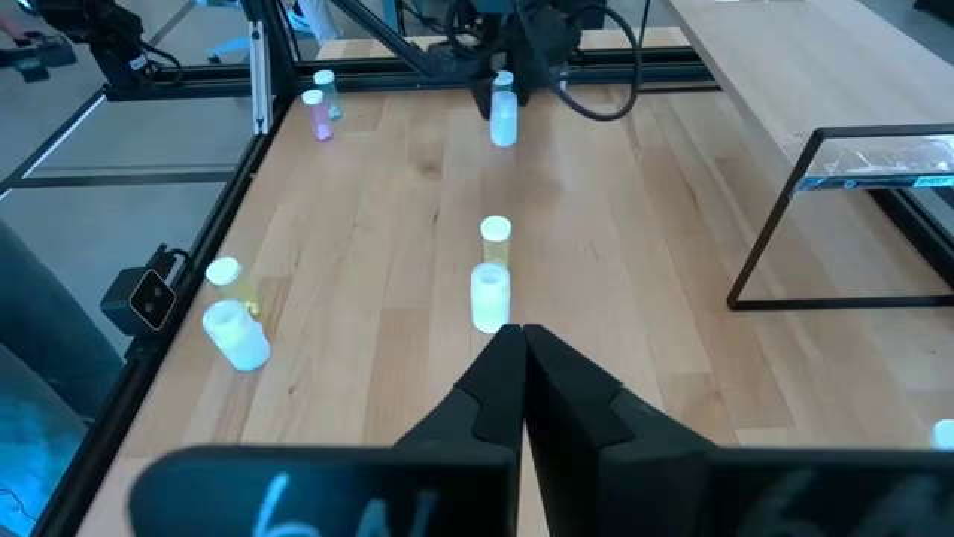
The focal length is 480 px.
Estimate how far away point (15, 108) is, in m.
2.65
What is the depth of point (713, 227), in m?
0.50
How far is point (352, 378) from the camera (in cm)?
40.2
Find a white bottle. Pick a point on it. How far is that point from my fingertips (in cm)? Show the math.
Where the fingertips would meet: at (521, 344), depth ~ 10.9 cm
White bottle: at (236, 333), depth ~ 37.6 cm
Ahead = object depth - fingertip depth = 37.6 - 10.9 = 26.7 cm
Right of the fingertips ~ -20.0 cm
Down from the fingertips ~ 3.7 cm
Straight-line distance = sqrt(ahead**2 + right**2 + down**2) = sqrt(26.7**2 + (-20.0)**2 + 3.7**2) = 33.6 cm
